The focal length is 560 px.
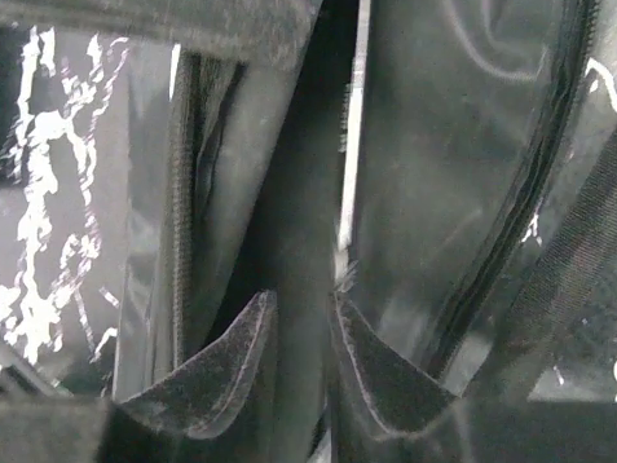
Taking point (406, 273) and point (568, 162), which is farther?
point (406, 273)

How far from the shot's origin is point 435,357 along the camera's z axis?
0.192 metres

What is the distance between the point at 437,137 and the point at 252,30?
0.098 meters

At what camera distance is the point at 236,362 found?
94mm

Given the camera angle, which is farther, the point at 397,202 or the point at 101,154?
the point at 101,154

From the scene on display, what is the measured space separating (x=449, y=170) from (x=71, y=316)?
0.770 feet

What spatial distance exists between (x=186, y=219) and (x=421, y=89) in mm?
91

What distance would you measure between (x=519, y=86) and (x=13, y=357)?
34.2 cm

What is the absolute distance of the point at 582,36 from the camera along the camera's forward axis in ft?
0.509

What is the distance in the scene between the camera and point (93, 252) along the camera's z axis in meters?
0.295

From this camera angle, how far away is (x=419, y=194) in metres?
0.189

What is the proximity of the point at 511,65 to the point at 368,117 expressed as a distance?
0.050 m

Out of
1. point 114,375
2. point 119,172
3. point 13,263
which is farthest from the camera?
point 13,263

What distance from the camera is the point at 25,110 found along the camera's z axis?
0.309 metres

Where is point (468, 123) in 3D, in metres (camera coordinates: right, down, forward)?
(0.051, -0.034, 0.176)

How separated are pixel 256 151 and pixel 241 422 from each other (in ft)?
0.268

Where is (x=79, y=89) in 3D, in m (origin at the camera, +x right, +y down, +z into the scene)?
(-0.115, -0.071, 0.280)

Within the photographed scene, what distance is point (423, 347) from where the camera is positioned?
194mm

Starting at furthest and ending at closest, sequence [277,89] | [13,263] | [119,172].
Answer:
[13,263] → [119,172] → [277,89]

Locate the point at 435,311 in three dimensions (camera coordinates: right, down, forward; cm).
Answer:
(4.3, 2.7, 19.0)

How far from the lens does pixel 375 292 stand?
20.2cm

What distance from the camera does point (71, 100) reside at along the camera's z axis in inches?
11.22

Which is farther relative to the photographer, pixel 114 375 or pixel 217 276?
pixel 114 375
